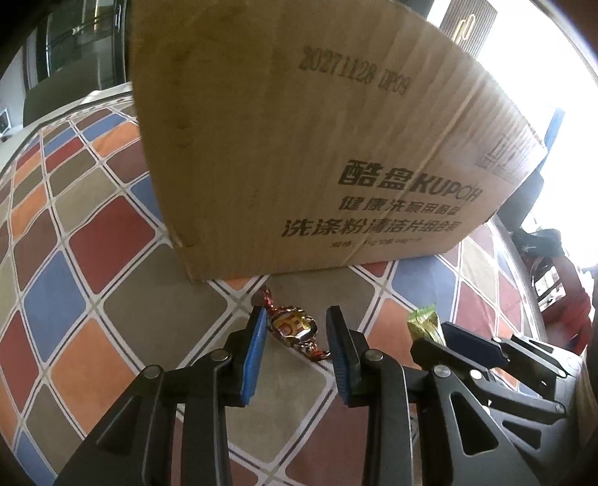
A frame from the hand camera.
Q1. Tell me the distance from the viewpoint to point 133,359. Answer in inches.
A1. That's 4.0 in.

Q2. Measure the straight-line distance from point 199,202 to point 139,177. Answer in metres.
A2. 0.158 m

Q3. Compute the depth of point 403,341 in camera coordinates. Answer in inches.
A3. Approximately 5.8 in.

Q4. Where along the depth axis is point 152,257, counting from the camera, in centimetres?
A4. Around 13.8 cm.

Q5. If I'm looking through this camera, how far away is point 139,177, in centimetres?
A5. About 17.2 cm.

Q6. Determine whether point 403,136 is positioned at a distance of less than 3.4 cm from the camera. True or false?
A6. False

